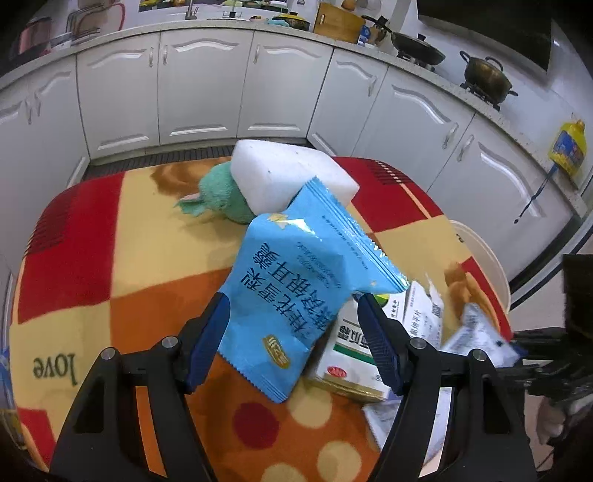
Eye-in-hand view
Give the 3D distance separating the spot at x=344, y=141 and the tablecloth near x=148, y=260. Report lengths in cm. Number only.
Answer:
114.7
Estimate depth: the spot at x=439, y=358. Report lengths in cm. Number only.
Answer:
6.2
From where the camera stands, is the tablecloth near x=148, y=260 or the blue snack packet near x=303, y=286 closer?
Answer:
blue snack packet
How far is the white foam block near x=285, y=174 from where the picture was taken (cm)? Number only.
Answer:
13.9
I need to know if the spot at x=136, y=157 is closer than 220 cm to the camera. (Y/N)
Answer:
Y.
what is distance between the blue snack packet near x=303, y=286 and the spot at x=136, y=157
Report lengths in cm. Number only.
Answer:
136.1
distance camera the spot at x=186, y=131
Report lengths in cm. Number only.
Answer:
105.4
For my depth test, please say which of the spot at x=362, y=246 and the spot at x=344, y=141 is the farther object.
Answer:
spot at x=344, y=141
